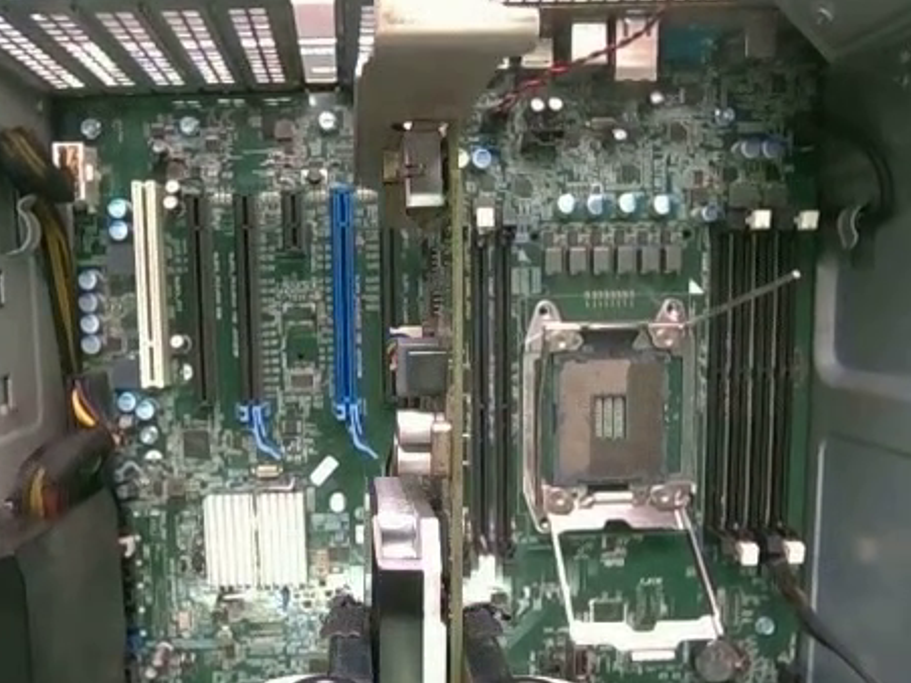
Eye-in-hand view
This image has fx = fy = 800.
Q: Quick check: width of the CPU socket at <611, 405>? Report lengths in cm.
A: 7.7 cm.
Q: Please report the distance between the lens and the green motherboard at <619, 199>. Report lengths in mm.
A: 338 mm.
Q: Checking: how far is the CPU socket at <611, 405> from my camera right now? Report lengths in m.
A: 0.353 m.
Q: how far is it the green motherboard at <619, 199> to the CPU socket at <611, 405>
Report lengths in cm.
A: 8.9 cm.
